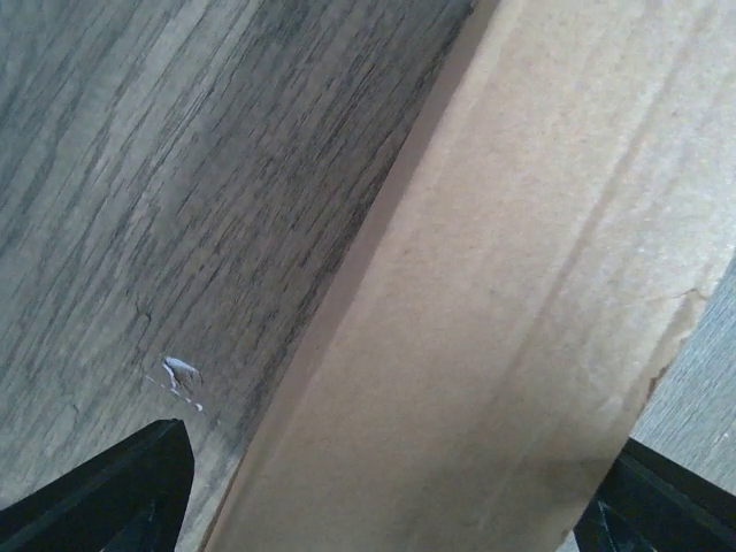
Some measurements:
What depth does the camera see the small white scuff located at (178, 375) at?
16.4 cm

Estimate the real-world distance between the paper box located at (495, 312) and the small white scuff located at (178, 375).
13.3 cm

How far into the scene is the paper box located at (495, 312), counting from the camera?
7.0 cm

